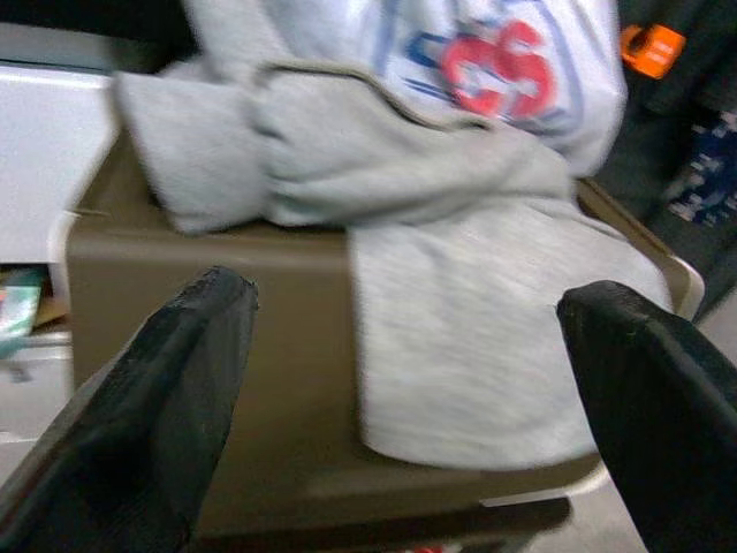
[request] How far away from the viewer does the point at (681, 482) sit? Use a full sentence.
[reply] The camera sees the point at (681, 482) at a depth of 6.4 centimeters.
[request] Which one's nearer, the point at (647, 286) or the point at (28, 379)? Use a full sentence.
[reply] Checking the point at (647, 286) against the point at (28, 379), the one with less depth is the point at (647, 286).
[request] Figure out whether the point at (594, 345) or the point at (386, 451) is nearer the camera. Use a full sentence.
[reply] The point at (386, 451) and the point at (594, 345) differ in depth, and the closer of them is the point at (594, 345).
